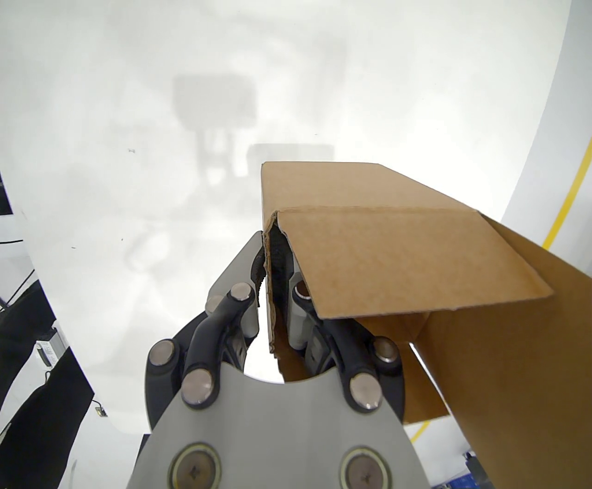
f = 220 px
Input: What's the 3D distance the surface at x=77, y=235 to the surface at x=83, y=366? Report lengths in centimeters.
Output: 21.6 cm
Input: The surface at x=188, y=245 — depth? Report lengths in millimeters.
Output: 249 mm
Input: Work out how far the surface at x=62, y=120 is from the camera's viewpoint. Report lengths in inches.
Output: 7.1 in
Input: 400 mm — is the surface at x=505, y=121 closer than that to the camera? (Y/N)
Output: Y
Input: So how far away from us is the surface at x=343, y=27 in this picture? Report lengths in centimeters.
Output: 18.5 cm
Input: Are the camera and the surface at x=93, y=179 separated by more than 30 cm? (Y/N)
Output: N
